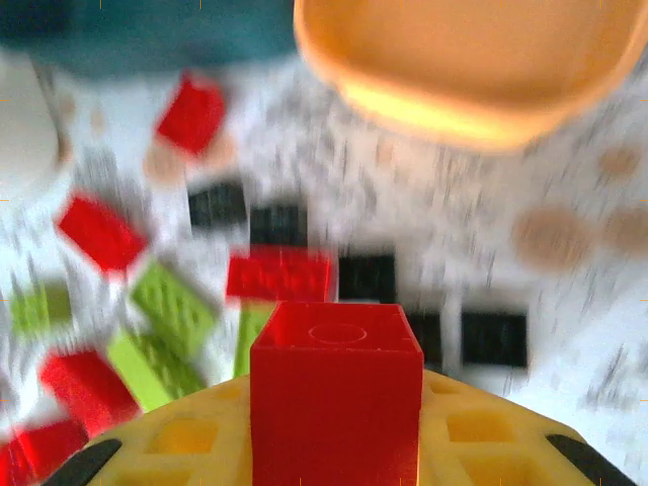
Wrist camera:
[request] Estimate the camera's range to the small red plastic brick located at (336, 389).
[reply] Approximately 6.5 centimetres
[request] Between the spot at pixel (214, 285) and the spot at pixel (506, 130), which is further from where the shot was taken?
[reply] The spot at pixel (214, 285)
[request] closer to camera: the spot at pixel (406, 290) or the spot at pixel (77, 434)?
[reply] The spot at pixel (406, 290)
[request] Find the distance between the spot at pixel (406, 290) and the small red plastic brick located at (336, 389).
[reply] Approximately 17.4 centimetres
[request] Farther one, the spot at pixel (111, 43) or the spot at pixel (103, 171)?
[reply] The spot at pixel (103, 171)
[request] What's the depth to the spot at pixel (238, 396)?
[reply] Approximately 7.8 centimetres
